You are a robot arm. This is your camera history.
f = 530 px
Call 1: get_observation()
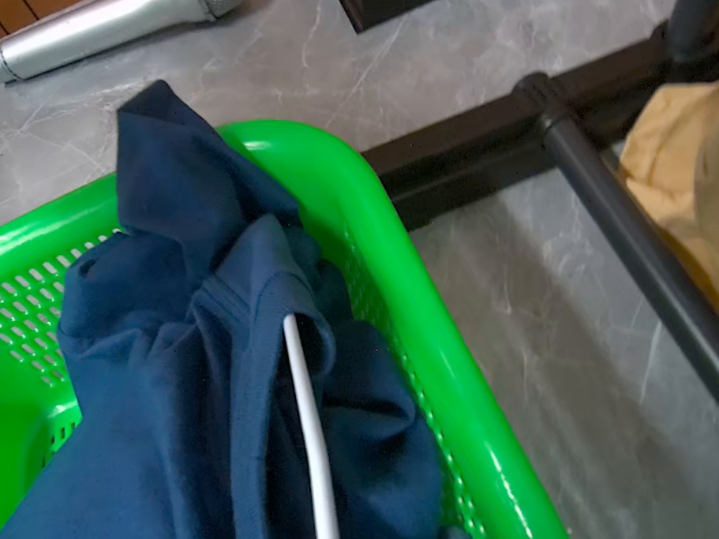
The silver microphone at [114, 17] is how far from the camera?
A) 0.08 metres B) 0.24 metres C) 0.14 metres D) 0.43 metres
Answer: D
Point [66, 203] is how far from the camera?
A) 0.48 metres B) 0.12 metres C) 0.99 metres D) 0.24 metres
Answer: D
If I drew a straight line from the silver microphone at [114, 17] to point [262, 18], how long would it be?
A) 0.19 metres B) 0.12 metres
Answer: B
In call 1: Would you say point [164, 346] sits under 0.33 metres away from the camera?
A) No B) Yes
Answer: B
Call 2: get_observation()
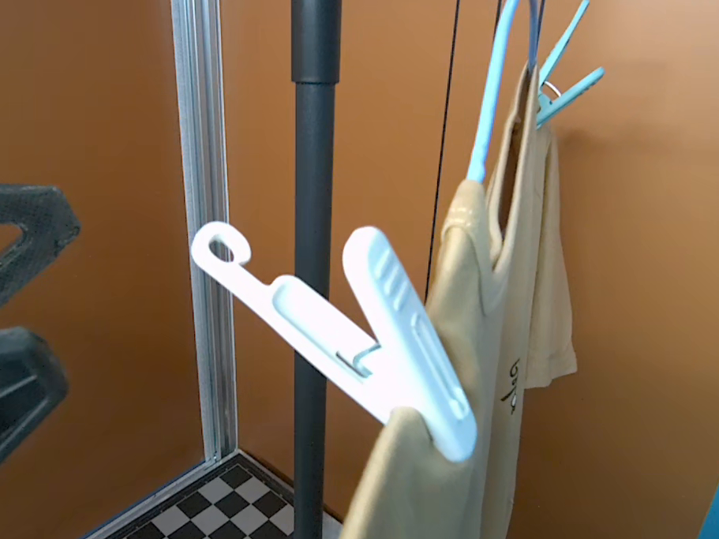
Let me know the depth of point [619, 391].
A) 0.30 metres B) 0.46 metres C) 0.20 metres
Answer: B
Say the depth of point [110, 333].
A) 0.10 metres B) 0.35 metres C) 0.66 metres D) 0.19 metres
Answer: C
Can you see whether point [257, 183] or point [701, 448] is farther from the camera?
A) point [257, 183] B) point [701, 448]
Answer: A
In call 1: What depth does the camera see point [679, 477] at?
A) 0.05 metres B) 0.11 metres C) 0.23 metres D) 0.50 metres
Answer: C
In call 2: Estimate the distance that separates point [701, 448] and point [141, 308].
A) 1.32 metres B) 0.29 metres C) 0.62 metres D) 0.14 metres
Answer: C
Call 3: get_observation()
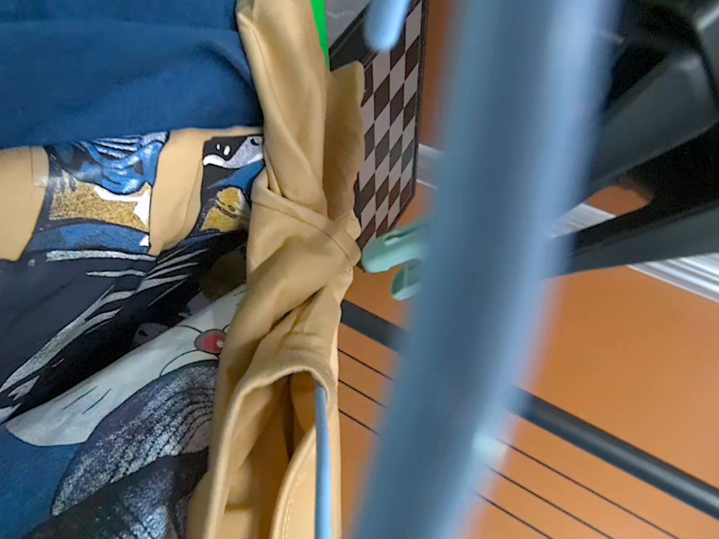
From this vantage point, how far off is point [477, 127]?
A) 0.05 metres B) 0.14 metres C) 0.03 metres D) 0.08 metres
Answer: A
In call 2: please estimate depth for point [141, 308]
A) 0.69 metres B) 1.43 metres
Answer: A
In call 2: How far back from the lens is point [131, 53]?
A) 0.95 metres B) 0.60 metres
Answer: B
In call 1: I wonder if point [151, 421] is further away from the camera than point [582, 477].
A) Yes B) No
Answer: B
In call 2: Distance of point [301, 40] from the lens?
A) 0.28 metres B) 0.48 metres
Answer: A
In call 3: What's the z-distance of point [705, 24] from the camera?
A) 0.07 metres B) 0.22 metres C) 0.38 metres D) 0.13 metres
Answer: D
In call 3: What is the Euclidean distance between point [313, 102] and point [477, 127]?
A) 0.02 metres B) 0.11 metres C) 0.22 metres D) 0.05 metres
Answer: C
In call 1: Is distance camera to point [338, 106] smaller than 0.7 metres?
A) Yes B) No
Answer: A
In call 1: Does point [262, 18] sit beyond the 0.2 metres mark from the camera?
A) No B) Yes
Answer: B
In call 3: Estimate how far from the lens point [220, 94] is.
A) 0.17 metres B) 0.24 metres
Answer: B
